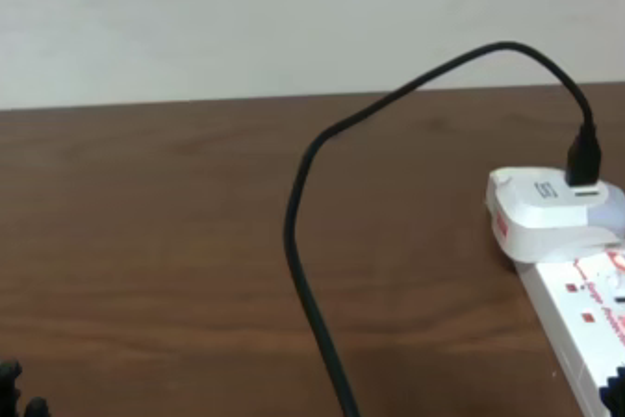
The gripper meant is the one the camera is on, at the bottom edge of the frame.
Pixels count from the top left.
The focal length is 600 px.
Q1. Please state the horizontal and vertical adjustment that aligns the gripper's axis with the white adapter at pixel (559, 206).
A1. 13.8 cm to the right, 7.1 cm down

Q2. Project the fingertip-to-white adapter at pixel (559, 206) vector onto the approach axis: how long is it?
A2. About 22.3 cm

